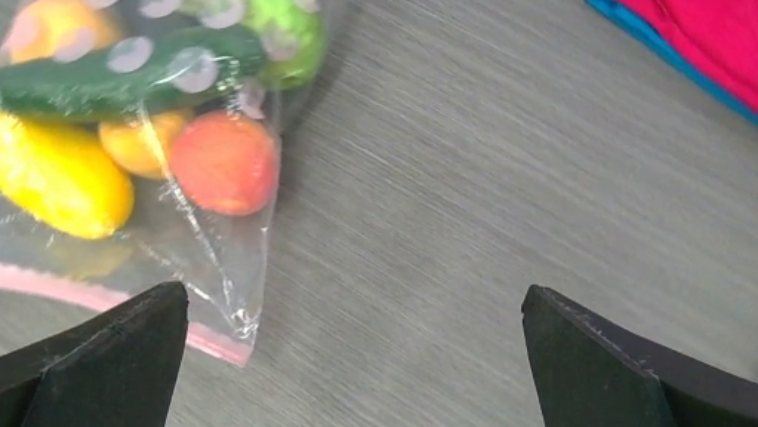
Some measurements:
From the fingertips, the distance to the dark cucumber comes to two hundred forty-one millimetres.
Lining my fingers up with the bag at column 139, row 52 takes a sideways move of one hundred twenty-two millimetres left.
In the left-right direction, the yellow lemon is displaced from the claw by one hundred eighty-seven millimetres left.
In the left-right direction, the red-orange fruit is displaced from the claw by seventy-nine millimetres left.
